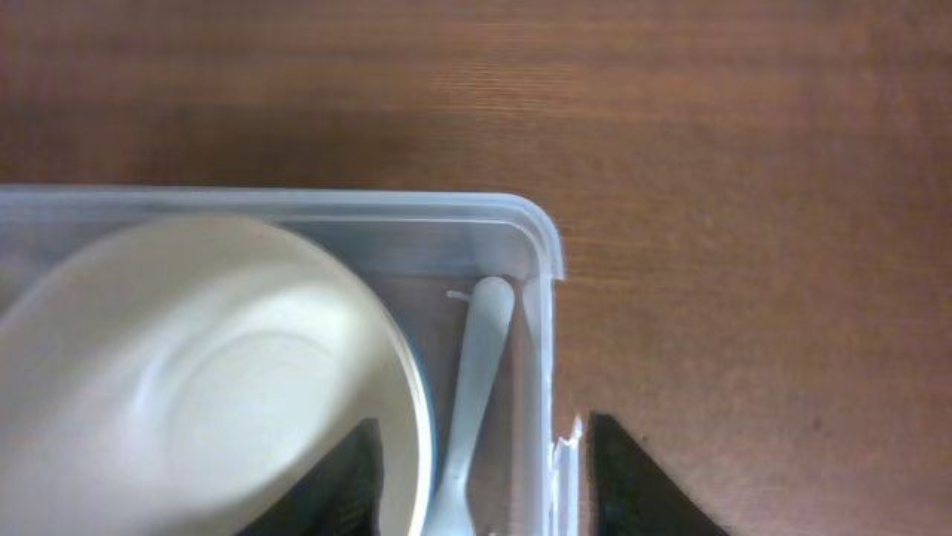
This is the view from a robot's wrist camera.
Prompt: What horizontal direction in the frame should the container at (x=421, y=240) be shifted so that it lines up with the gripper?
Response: right

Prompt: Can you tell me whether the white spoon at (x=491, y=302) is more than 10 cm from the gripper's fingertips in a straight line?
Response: yes

